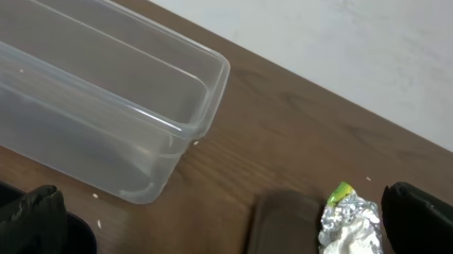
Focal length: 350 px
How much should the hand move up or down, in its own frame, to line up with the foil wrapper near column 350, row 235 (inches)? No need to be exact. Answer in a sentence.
In gripper coordinates, the vertical delta from the gripper's pointing axis to the foil wrapper near column 350, row 235 is 7 in down.
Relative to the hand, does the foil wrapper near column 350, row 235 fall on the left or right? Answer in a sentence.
Measured against the claw, the foil wrapper near column 350, row 235 lies right.
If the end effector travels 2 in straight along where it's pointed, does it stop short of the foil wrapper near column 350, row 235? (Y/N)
Y
